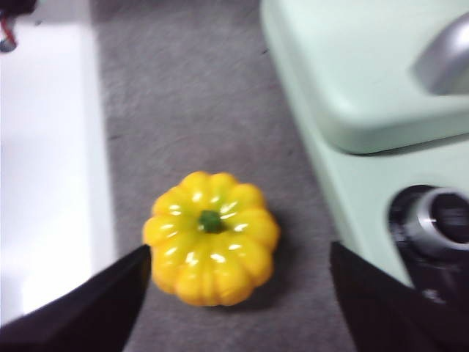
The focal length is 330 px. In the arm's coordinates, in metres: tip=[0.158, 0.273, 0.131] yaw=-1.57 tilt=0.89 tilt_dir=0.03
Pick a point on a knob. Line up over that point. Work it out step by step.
Knob: pixel (437, 219)
Where the gripper would land: (244, 287)
Offset right in the image ~ 0.095 m
Offset up in the image ~ 0.028 m
Image right, in the arm's axes = (cos(yaw), sin(yaw)) = (cos(-1.57), sin(-1.57)) = (0.001, -1.000)
Image up, in the arm's axes = (-sin(yaw), cos(yaw)) = (1.000, 0.001)
Move = offset right * image right + offset up * image up = 0.095 * (0.001, -1.000) + 0.028 * (1.000, 0.001) = (0.028, -0.095) m
Goal = tip + move = (0.158, 0.273) + (0.028, -0.095) = (0.186, 0.178) m
Length of the move = sqrt(0.028**2 + (-0.095)**2) = 0.099 m
Already lined up (within 0.02 m)? 0.099 >= 0.02, so no
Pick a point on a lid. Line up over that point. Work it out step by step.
Lid: pixel (355, 53)
Where the gripper would land: (244, 287)
Offset right in the image ~ 0.065 m
Offset up in the image ~ 0.124 m
Image right, in the arm's axes = (cos(yaw), sin(yaw)) = (cos(-1.57), sin(-1.57)) = (0.001, -1.000)
Image up, in the arm's axes = (-sin(yaw), cos(yaw)) = (1.000, 0.001)
Move = offset right * image right + offset up * image up = 0.065 * (0.001, -1.000) + 0.124 * (1.000, 0.001) = (0.124, -0.065) m
Goal = tip + move = (0.158, 0.273) + (0.124, -0.065) = (0.282, 0.208) m
Length of the move = sqrt(0.124**2 + (-0.065)**2) = 0.140 m
Already lined up (within 0.02 m)? 0.140 >= 0.02, so no
